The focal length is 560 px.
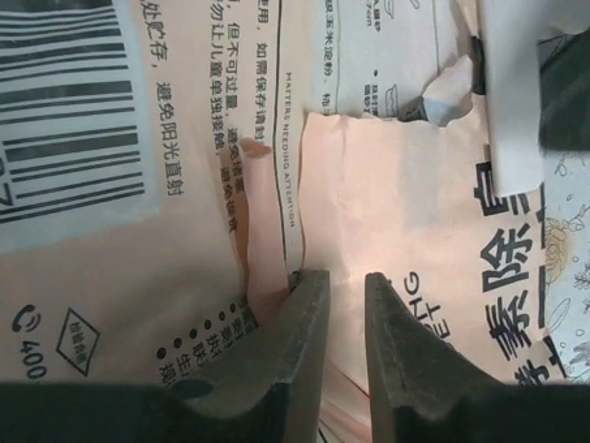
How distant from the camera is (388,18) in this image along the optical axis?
0.526 ft

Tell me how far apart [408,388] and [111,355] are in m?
0.06

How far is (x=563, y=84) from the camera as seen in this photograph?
193 millimetres

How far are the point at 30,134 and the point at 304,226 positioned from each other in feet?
0.21

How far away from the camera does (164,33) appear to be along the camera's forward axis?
106mm

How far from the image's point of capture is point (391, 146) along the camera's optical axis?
15.6 centimetres

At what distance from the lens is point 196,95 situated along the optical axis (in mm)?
111

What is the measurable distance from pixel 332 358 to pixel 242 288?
0.131 ft

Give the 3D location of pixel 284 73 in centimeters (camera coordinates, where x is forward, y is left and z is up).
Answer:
(12.9, 0.2, 3.4)

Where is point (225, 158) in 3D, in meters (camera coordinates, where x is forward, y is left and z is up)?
(0.118, 0.014, 0.013)

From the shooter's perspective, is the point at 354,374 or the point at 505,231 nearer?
the point at 354,374

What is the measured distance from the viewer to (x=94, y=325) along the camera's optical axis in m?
0.10

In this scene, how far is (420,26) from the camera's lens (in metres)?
0.17

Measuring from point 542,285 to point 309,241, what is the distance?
11.7 centimetres

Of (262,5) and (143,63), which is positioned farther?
(262,5)

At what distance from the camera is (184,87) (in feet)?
0.36

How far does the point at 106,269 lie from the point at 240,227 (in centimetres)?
3.0

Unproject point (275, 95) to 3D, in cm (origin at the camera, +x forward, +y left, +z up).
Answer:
(12.7, 0.4, 2.8)

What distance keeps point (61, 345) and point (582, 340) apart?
0.24 m

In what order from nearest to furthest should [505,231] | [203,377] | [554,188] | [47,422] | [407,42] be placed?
1. [47,422]
2. [203,377]
3. [407,42]
4. [505,231]
5. [554,188]

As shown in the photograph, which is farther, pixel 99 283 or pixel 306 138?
pixel 306 138

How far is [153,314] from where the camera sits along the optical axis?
10.7cm

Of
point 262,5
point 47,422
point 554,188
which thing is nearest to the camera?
point 47,422
